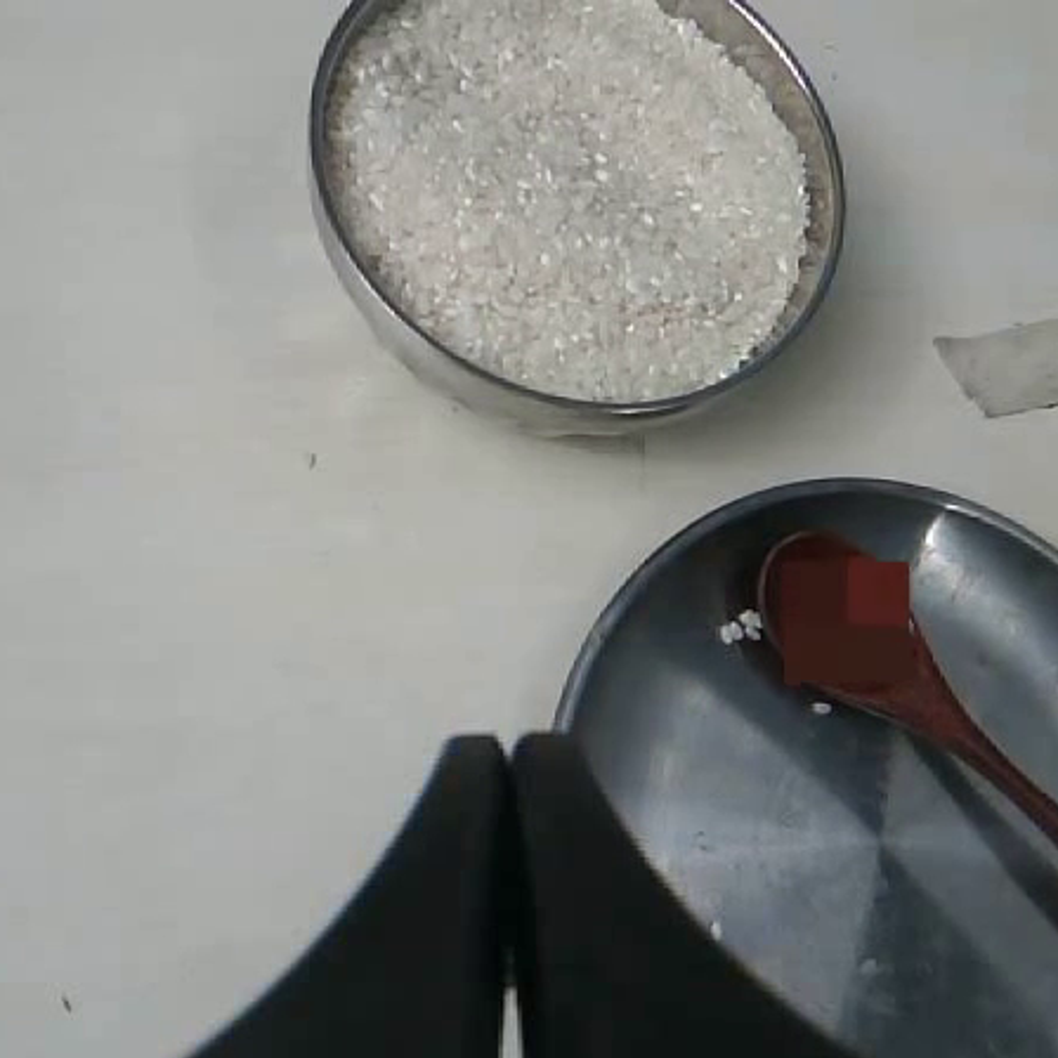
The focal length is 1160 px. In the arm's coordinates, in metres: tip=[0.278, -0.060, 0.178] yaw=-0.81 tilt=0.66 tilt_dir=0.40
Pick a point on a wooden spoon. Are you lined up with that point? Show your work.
Wooden spoon: pixel (995, 766)
Spot straight below the gripper: (308, 818)
Error right in the picture ≈ 0.183 m
Error up in the picture ≈ 0.014 m
Picture right, in the arm's axes = (cos(yaw), sin(yaw)) = (cos(-0.81), sin(-0.81)) = (0.689, -0.724)
Picture up, in the arm's axes = (-sin(yaw), cos(yaw)) = (0.724, 0.689)
Move = error right × picture right + error up × picture up = 0.183 × (0.689, -0.724) + 0.014 × (0.724, 0.689) = (0.136, -0.123) m
Target = tip + move = (0.278, -0.060) + (0.136, -0.123) = (0.414, -0.183) m
Distance to move = √(0.136² + (-0.123)²) = 0.183 m
Lined up (within 0.02 m)? 0.183 ≥ 0.02, so no
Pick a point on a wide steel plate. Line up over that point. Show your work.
Wide steel plate: pixel (806, 874)
Spot straight below the gripper: (308, 818)
Error right in the picture ≈ 0.133 m
Error up in the picture ≈ -0.015 m
Picture right, in the arm's axes = (cos(yaw), sin(yaw)) = (cos(-0.81), sin(-0.81)) = (0.689, -0.724)
Picture up, in the arm's axes = (-sin(yaw), cos(yaw)) = (0.724, 0.689)
Move = error right × picture right + error up × picture up = 0.133 × (0.689, -0.724) + (-0.015) × (0.724, 0.689) = (0.081, -0.107) m
Target = tip + move = (0.278, -0.060) + (0.081, -0.107) = (0.359, -0.167) m
Distance to move = √(0.081² + (-0.107)²) = 0.134 m
Already lined up (within 0.02 m)? 0.134 ≥ 0.02, so no
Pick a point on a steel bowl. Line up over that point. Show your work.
Steel bowl: pixel (575, 209)
Spot straight below the gripper: (308, 818)
Error right in the picture ≈ 0.054 m
Error up in the picture ≈ 0.148 m
Picture right, in the arm's axes = (cos(yaw), sin(yaw)) = (cos(-0.81), sin(-0.81)) = (0.689, -0.724)
Picture up, in the arm's axes = (-sin(yaw), cos(yaw)) = (0.724, 0.689)
Move = error right × picture right + error up × picture up = 0.054 × (0.689, -0.724) + 0.148 × (0.724, 0.689) = (0.144, 0.063) m
Target = tip + move = (0.278, -0.060) + (0.144, 0.063) = (0.422, 0.003) m
Distance to move = √(0.144² + 0.063²) = 0.157 m
Already lined up (within 0.02 m)? 0.157 ≥ 0.02, so no
